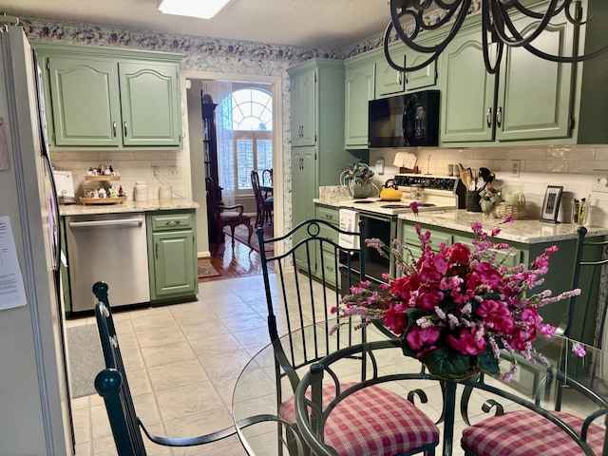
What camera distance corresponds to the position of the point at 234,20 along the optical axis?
13.6ft

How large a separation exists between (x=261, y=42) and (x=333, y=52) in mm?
853

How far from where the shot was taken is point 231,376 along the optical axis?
2.88m

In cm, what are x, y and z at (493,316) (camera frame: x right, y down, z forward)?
(45, 21, 111)

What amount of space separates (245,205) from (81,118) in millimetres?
5398

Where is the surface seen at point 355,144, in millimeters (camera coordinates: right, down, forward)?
(514, -825, 4676)

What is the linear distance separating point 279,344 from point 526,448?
0.89 m

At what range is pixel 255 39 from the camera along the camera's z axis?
15.9 feet

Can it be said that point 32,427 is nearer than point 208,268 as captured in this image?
Yes

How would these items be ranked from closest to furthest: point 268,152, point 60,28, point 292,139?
1. point 60,28
2. point 292,139
3. point 268,152

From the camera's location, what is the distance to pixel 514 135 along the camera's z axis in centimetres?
296

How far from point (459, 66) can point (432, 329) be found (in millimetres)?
2712

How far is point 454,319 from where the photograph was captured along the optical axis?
110cm

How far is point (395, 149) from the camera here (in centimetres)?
456

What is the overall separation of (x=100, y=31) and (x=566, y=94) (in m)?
3.93

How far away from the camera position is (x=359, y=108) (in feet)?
14.9

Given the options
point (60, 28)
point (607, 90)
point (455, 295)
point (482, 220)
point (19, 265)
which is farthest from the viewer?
point (60, 28)

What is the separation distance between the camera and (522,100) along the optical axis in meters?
2.88

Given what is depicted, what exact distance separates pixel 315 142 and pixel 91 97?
2077mm

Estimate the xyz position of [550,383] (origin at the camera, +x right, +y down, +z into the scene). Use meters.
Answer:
(0.87, 0.55, 1.66)

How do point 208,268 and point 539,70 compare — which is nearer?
point 539,70

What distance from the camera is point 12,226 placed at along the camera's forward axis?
4.61 feet

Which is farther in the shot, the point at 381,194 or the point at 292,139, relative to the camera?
the point at 292,139
